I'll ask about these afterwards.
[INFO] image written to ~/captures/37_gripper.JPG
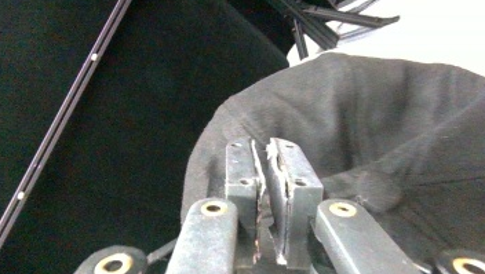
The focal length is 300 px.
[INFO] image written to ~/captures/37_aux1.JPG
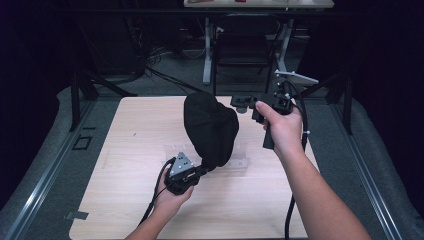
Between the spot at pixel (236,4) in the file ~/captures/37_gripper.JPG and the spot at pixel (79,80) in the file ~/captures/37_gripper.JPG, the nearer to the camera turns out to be the spot at pixel (79,80) in the file ~/captures/37_gripper.JPG.
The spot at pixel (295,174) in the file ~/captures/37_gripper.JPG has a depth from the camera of 87 millimetres.
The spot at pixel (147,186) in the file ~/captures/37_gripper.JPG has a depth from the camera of 1231 millimetres.
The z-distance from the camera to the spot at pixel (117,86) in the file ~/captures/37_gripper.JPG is 1142 millimetres.
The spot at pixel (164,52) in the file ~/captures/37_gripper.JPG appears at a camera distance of 1241 millimetres.
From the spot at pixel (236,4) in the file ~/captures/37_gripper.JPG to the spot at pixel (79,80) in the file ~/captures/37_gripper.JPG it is 804 millimetres.
